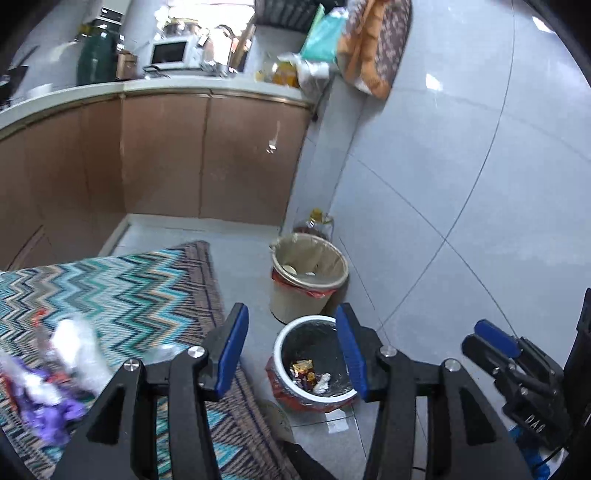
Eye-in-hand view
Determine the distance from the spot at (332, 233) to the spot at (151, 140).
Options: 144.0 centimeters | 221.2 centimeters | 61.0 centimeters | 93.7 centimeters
93.7 centimeters
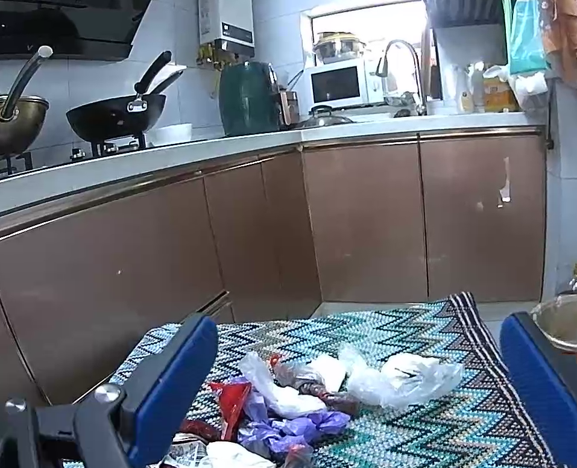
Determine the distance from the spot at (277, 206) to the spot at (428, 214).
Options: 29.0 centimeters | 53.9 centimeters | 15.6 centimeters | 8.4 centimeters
53.9 centimeters
